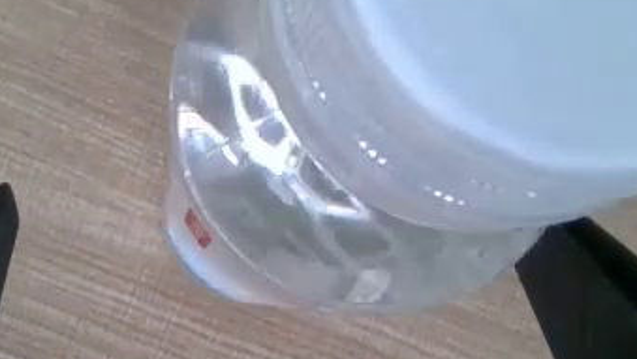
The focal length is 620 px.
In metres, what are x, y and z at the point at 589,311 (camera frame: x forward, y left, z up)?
(0.105, -0.042, -0.021)

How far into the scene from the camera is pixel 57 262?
0.701 feet

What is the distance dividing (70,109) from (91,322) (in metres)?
0.08

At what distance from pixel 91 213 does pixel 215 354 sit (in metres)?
0.07

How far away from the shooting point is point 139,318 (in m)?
0.22

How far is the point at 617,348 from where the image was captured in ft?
0.32

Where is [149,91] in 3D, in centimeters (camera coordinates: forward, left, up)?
(23.5, 6.6, 3.5)

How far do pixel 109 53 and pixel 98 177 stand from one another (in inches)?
1.95

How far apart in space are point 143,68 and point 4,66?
0.05 m

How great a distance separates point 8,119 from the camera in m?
0.22

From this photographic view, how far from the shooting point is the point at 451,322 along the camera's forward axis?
0.817ft

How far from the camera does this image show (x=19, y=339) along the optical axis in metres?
0.20

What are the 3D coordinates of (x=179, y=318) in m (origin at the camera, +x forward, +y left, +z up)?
(0.221, 0.052, -0.052)

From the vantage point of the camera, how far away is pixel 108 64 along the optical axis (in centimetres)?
23.3

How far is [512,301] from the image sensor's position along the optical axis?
25.7 cm

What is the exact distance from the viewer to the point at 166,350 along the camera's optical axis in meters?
0.22
